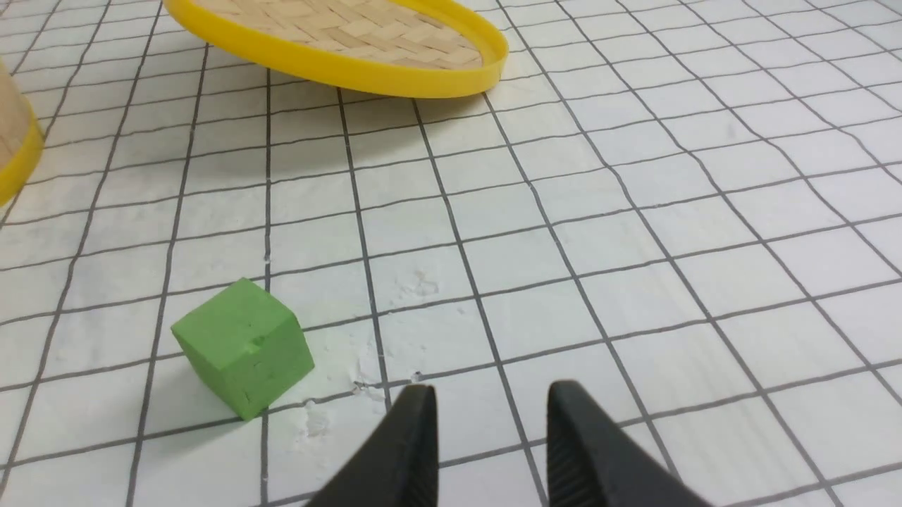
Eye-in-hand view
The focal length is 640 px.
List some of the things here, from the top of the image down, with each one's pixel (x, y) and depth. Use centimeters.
yellow woven tray: [418, 48]; 46.3 cm
green cube: [243, 343]; 23.7 cm

